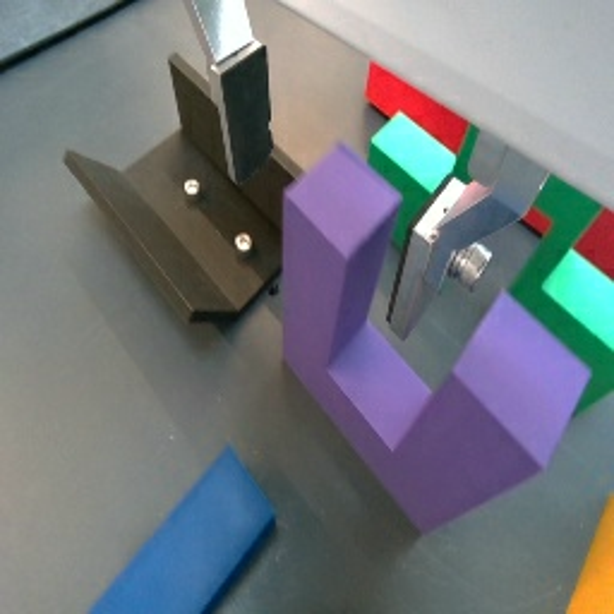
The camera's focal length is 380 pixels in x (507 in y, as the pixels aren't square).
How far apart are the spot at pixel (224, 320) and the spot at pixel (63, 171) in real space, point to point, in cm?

The direct distance between the spot at pixel (224, 320) and the spot at pixel (63, 171) works out to 15.7 centimetres.

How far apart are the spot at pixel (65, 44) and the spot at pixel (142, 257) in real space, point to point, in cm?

The direct distance between the spot at pixel (65, 44) and the spot at pixel (142, 257) works out to 23.4 centimetres.

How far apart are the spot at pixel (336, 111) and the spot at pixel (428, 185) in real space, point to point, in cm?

The direct distance between the spot at pixel (336, 111) and the spot at pixel (428, 185) works out to 12.1 centimetres.

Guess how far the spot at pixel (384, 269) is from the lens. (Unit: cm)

The distance from the camera to the spot at pixel (384, 269) is 24.2 centimetres.

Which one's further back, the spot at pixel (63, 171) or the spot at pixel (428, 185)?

Given the spot at pixel (63, 171) and the spot at pixel (428, 185), the farther one from the lens is the spot at pixel (63, 171).

